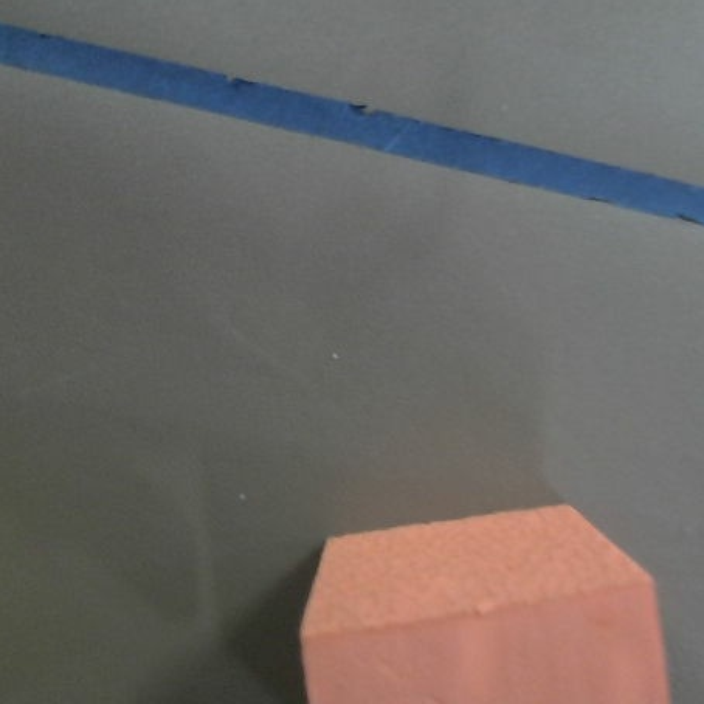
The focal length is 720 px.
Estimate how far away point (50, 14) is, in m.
0.174
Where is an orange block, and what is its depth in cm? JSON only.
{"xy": [518, 607], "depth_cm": 11.9}
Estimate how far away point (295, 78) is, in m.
0.178
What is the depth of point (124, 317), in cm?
17.4
